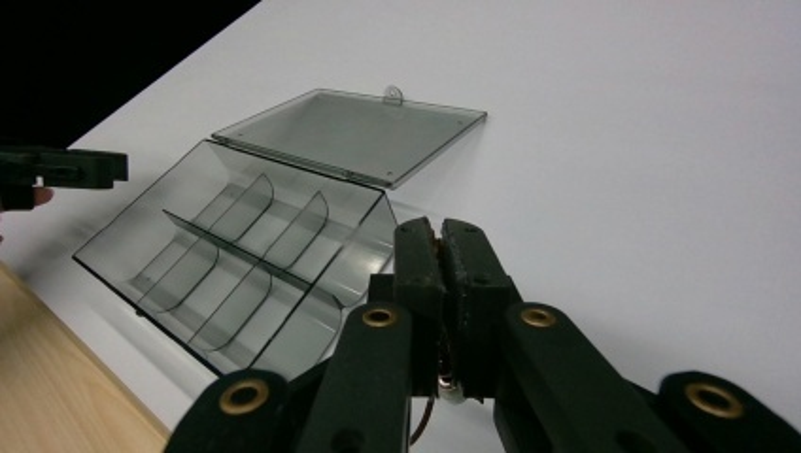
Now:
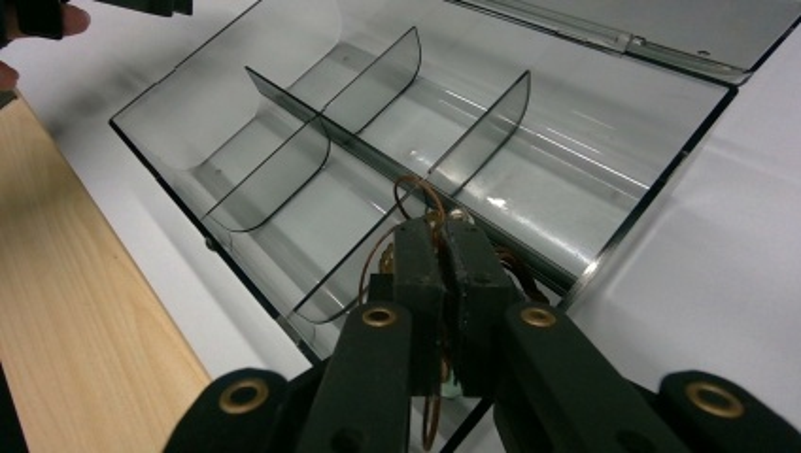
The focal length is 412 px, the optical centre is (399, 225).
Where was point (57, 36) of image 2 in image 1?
[30, 207]
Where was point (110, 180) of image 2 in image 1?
[70, 299]
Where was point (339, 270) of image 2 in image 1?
[215, 315]
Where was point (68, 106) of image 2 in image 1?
[34, 255]
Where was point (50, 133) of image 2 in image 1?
[19, 277]
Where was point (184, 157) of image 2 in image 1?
[124, 273]
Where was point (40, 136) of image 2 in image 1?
[6, 281]
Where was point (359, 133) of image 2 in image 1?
[239, 238]
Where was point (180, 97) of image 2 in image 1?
[120, 235]
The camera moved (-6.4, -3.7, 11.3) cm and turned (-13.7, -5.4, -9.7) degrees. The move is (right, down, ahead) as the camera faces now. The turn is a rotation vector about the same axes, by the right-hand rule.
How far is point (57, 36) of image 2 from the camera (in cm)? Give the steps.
Same point in image 1: (30, 207)
Lens distortion: small
Corrected for the turn = (30, 207) rotated by (13.7, 5.4, 9.7) degrees = (93, 52)
Disparity in x = 93 - 57 = 36 px
Pixels from centre = 93 - 399 = -306 px
Depth = (focal length * move right - pixels from centre * move ahead) / disparity = (412 * (-6.4) - (-306) * 11.3) / 36 = (-2636.8 - (-3457.8)) / 36 = 821 / 36 = 22.8 cm
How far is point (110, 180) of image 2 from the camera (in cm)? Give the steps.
Same point in image 1: (70, 299)
Lens distortion: small
Corrected for the turn = (70, 299) rotated by (13.7, 5.4, 9.7) degrees = (130, 149)
Disparity in y = 149 - 180 = -31 px
Pixels from centre = 149 - 225 = -76 px
Depth = (focal length * move down - pixels from centre * move ahead) / disparity = (412 * (-3.7) - (-76) * 11.3) / (-31) = (-1524.4 - (-858.8)) / (-31) = -665.6 / (-31) = 21.5 cm
